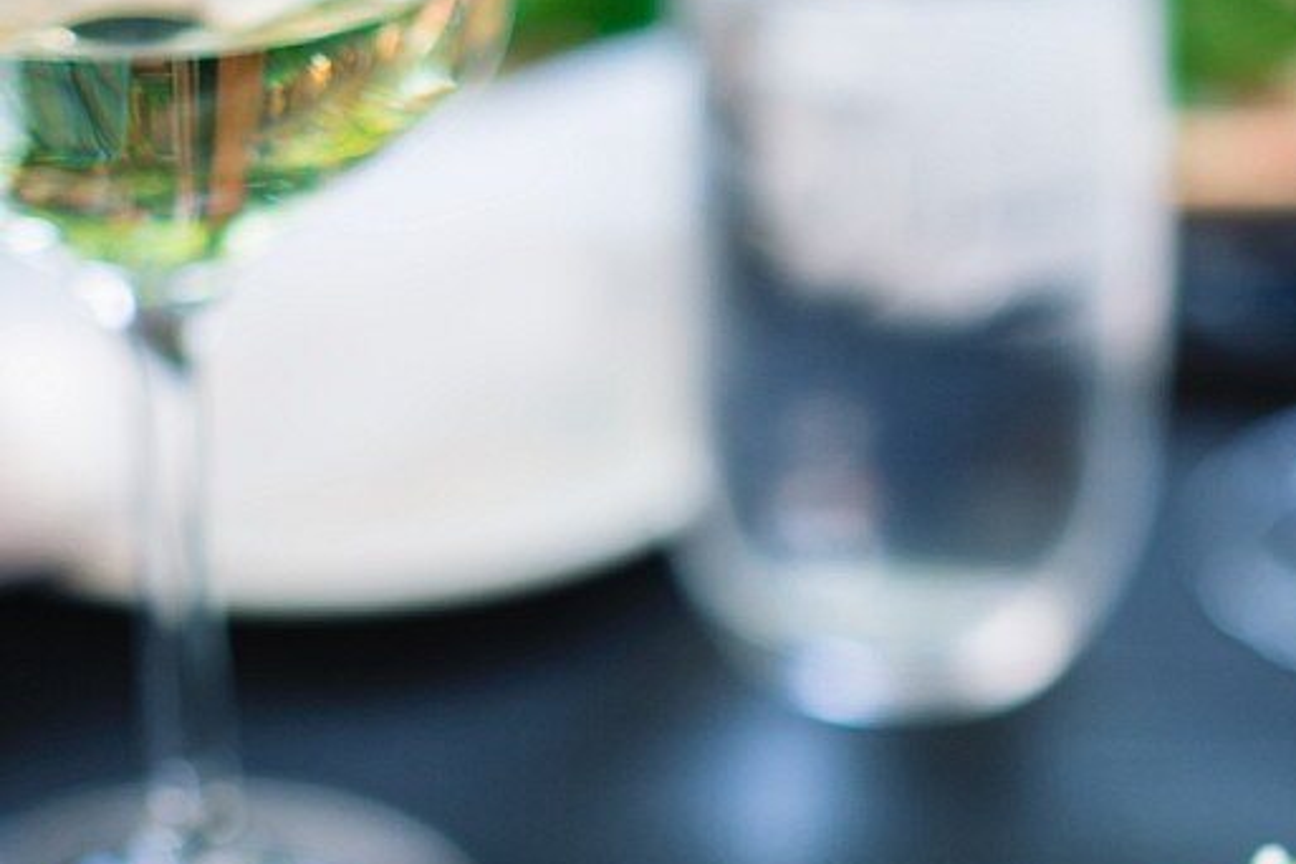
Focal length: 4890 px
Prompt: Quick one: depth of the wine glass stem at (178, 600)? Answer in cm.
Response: Approximately 57.0 cm.

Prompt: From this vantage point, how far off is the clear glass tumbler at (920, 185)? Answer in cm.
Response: Approximately 62.5 cm.

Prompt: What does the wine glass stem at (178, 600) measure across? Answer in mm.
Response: Approximately 8 mm.

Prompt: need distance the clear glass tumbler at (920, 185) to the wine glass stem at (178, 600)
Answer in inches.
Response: Approximately 4.6 in.

